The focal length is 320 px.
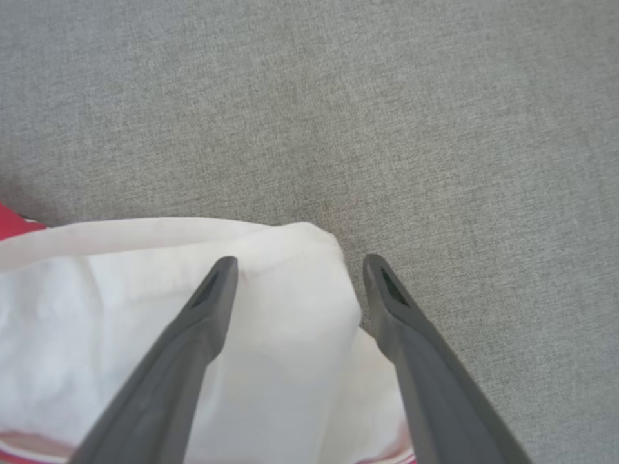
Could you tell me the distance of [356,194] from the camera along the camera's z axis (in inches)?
5.34

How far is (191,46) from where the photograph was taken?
0.474 ft

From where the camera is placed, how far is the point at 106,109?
14.1cm

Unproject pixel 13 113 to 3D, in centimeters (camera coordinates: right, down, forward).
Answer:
(-13.3, -5.4, 14.2)

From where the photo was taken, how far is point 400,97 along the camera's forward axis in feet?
0.460

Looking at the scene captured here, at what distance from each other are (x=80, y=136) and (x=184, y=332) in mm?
115

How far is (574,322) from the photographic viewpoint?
132mm

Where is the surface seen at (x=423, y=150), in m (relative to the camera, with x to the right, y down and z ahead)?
(0.049, -0.034, 0.137)

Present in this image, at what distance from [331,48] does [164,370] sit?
0.459ft

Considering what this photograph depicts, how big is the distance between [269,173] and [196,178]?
0.031 m

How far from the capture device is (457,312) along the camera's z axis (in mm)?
132

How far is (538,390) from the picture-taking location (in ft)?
0.429

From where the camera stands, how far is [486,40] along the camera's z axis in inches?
5.66

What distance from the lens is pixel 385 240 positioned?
0.134 meters

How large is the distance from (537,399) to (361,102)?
0.151 m

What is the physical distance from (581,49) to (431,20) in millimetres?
71

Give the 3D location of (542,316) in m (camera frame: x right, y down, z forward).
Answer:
(0.100, 0.036, 0.132)

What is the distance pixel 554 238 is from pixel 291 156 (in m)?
0.118
